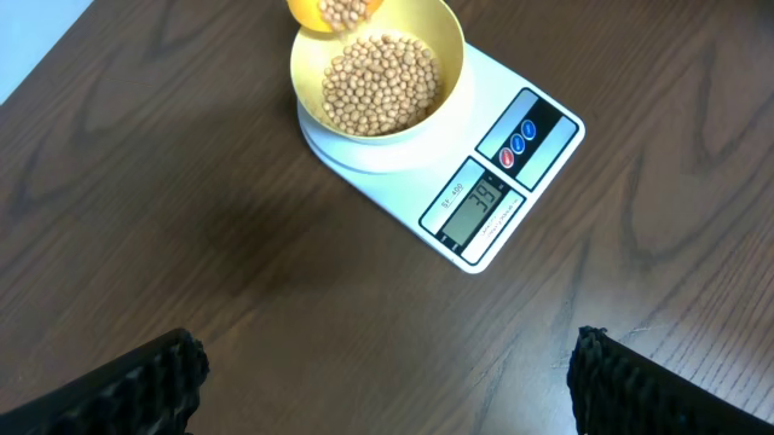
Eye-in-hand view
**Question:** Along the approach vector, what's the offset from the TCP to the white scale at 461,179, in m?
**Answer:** roughly 0.215 metres

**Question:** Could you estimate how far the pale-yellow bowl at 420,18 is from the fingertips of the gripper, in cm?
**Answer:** roughly 26.4 centimetres

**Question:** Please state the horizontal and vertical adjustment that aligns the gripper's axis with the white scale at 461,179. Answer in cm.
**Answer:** 5.6 centimetres right and 3.5 centimetres down

